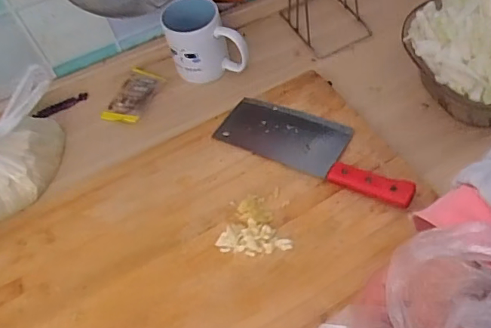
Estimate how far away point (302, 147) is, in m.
0.592
